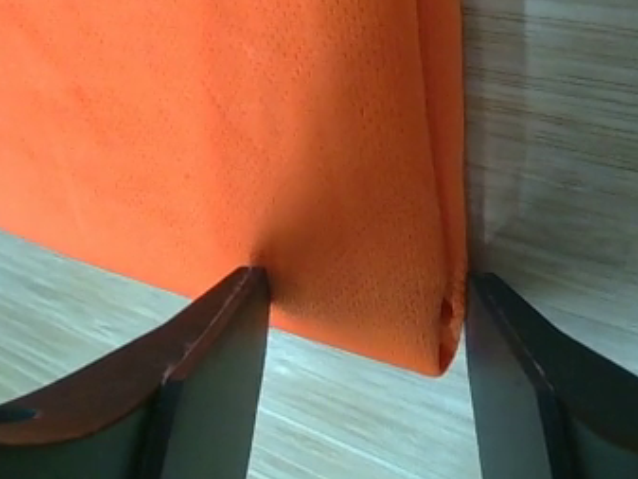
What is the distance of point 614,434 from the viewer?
0.213 ft

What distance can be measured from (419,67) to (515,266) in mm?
48

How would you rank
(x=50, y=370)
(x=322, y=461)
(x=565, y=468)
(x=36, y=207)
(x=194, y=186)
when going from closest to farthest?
1. (x=565, y=468)
2. (x=194, y=186)
3. (x=36, y=207)
4. (x=322, y=461)
5. (x=50, y=370)

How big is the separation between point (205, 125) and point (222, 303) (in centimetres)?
4.1

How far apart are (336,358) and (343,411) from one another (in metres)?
0.019

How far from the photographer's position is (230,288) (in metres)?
0.130

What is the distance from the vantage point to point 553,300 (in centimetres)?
14.1

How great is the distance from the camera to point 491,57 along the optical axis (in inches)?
4.82

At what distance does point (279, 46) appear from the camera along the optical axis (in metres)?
0.124

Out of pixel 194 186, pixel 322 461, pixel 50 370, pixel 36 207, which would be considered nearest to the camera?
pixel 194 186

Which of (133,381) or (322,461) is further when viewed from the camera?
(322,461)

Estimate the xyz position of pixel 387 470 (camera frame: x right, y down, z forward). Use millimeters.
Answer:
(19, 63, 204)

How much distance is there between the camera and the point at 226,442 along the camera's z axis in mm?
113

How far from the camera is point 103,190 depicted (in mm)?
175

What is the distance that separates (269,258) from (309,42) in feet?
0.163

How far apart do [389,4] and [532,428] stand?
6.4 cm

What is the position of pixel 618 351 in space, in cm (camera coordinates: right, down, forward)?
(5.7, 2.1, 13.9)

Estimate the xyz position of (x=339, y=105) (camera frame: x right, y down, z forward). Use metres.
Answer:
(0.004, -0.023, 0.123)

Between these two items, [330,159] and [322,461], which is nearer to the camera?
[330,159]

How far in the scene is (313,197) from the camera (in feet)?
0.451

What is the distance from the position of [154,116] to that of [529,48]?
7.7cm

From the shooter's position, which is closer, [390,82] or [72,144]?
[390,82]

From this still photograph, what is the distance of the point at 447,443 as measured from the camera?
18.4 cm
